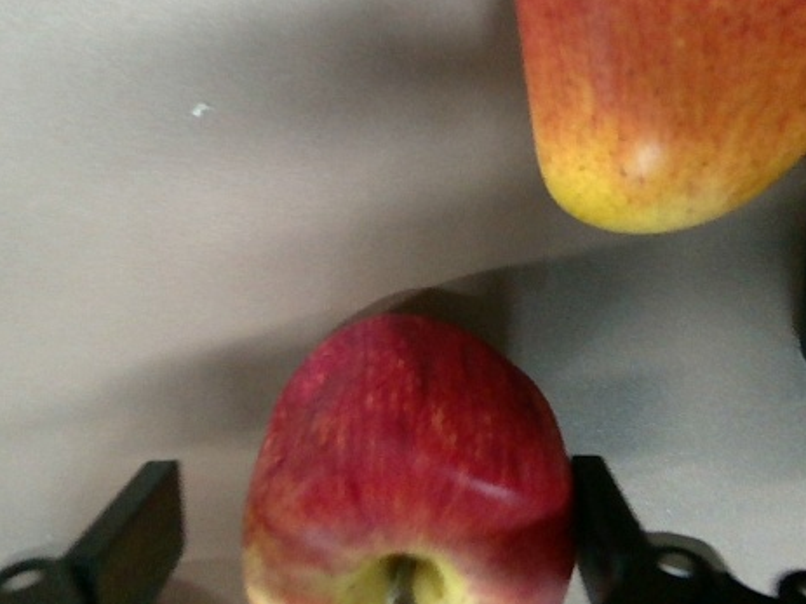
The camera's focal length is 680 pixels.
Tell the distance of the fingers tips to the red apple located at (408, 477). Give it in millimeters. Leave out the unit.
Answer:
50
